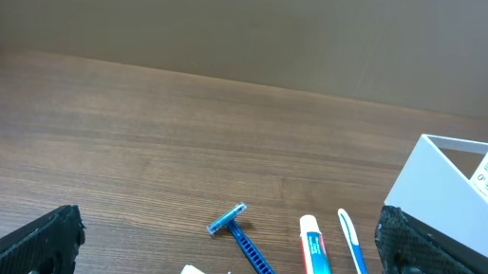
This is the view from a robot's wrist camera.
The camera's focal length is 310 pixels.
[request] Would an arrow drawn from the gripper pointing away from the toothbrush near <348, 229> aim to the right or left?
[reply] Left
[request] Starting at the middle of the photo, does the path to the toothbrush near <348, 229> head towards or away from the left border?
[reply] Away from
